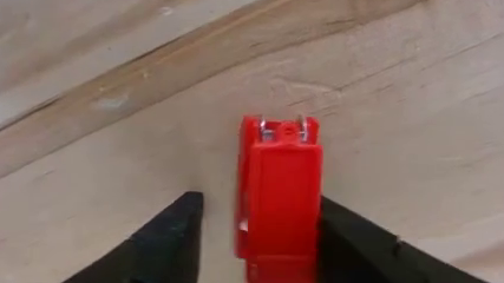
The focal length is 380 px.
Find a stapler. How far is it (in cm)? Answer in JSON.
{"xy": [279, 202], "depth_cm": 8.1}
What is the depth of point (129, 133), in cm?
9.4
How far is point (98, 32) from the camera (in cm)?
8.2
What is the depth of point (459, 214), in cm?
11.1
